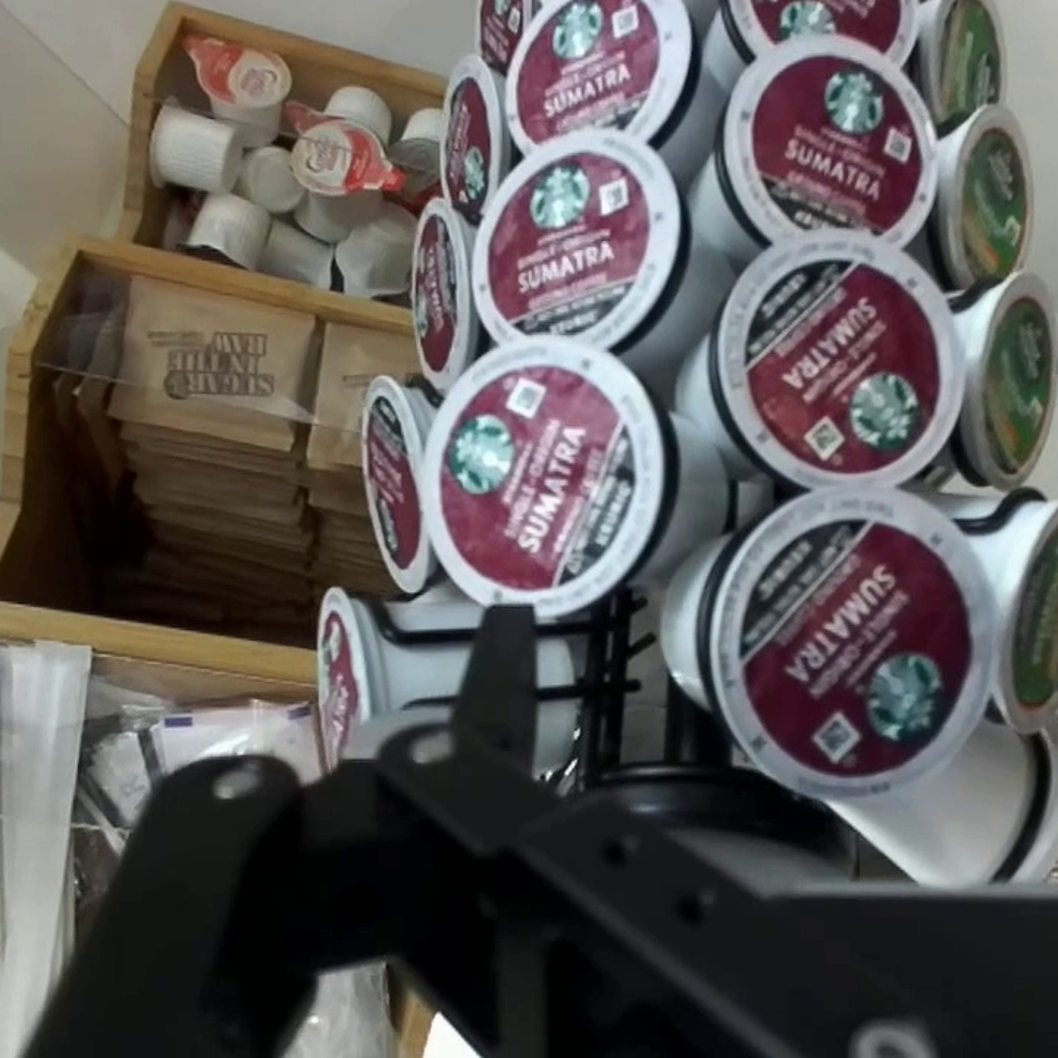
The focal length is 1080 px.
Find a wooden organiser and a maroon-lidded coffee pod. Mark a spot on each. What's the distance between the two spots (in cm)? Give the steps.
Wooden organiser: at (25, 623), depth ≈ 30.2 cm
Maroon-lidded coffee pod: at (857, 641), depth ≈ 17.9 cm
Difference across the image ≈ 20.6 cm
Depth difference = 30.2 - 17.9 = 12.3 cm
Distance = √(difference across the image² + depth difference²) = √(20.6² + 12.3²) = 24.0 cm
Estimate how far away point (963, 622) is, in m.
0.18
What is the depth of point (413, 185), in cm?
46.0
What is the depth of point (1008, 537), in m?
0.19
